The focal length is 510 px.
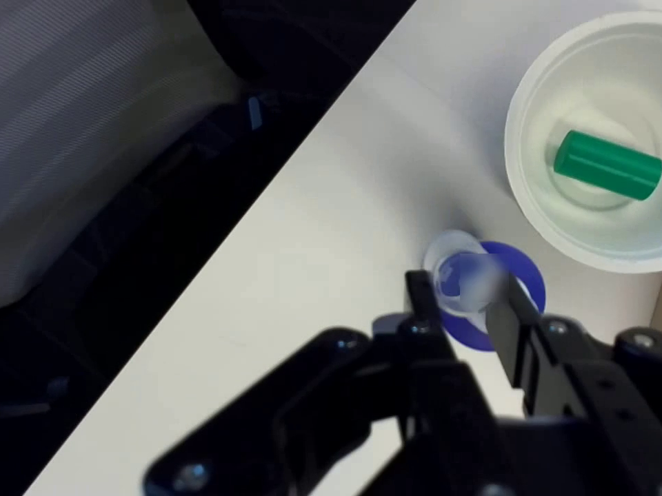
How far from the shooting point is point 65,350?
1244mm

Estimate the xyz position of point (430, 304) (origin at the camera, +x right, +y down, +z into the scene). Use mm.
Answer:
(28, 16, 140)

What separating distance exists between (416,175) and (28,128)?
1.068ft

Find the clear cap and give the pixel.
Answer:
(456, 271)

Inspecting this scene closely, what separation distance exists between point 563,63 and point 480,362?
8.45 inches

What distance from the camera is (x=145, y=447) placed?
1.310ft

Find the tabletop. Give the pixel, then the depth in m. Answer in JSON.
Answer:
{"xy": [307, 241], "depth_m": 0.379}

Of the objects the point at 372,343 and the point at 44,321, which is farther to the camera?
the point at 44,321

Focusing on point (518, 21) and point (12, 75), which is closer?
point (518, 21)

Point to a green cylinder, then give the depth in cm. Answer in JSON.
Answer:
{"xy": [608, 166], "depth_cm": 32.1}

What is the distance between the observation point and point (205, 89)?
554mm

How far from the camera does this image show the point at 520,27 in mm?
355

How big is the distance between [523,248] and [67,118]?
398mm

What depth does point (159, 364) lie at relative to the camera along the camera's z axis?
39.4 centimetres

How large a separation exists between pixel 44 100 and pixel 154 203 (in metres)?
0.411

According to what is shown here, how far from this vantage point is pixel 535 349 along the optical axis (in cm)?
12.0

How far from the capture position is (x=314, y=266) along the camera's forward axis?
0.379 metres

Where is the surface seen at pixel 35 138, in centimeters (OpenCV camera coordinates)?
(-25.2, -9.4, 45.4)

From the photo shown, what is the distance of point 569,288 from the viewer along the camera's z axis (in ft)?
1.174

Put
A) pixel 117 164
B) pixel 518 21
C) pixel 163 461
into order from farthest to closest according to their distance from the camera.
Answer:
pixel 117 164
pixel 518 21
pixel 163 461
